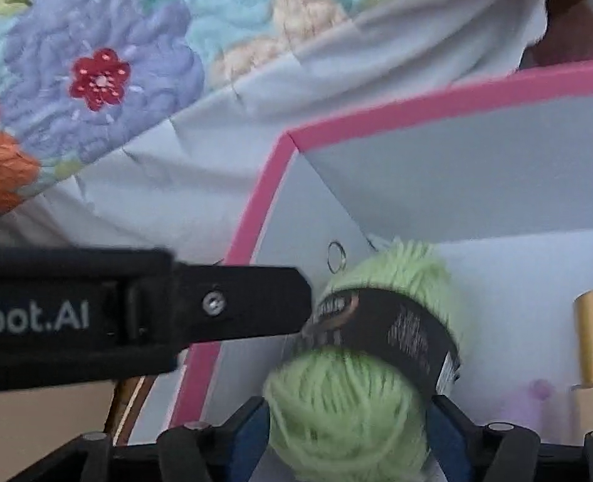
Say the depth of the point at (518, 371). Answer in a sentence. From where the picture was taken, the point at (518, 371) is about 204 mm away.
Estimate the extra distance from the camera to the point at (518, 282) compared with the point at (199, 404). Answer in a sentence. Compared with the point at (199, 404), the point at (518, 282) is farther from the lens by 58 mm.
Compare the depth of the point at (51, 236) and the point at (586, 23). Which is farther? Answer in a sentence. Between the point at (51, 236) and the point at (586, 23), the more distant from the lens is the point at (51, 236).
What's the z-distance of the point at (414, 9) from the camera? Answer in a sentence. The distance from the camera to the point at (414, 9) is 265 mm.
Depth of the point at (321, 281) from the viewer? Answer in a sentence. The camera is separated from the point at (321, 281) by 254 mm.
